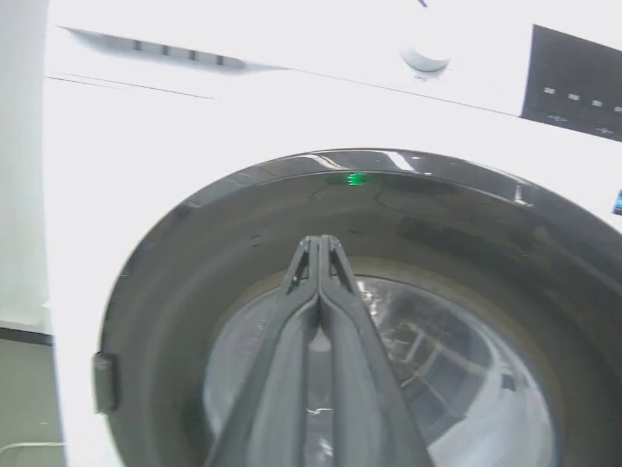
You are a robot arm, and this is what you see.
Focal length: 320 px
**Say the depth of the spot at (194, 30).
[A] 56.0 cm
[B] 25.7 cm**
B

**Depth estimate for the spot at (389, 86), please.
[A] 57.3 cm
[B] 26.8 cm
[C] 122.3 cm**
B

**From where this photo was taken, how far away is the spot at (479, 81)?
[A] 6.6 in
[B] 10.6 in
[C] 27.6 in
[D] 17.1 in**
B

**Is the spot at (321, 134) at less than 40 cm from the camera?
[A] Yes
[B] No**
A

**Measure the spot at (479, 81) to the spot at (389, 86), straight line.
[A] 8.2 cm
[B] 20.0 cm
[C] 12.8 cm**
A

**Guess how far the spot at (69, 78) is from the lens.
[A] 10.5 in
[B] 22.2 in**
A

